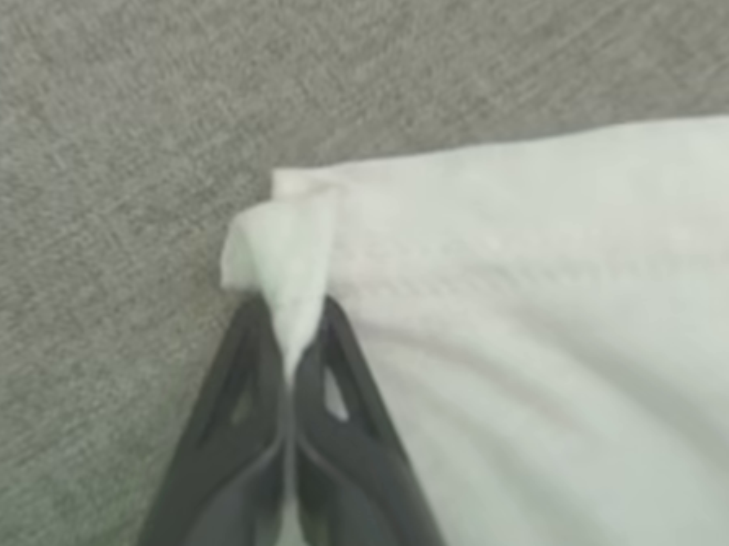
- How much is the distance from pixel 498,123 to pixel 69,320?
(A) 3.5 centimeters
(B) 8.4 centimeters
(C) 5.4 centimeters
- C
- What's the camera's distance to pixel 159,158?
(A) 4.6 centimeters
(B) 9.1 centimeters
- B
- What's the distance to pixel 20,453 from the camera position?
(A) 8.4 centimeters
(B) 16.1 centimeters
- A
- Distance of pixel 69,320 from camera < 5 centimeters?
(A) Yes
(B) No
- B
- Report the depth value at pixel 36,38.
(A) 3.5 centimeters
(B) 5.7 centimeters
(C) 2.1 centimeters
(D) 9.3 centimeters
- D
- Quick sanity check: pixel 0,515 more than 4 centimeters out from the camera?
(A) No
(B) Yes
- B
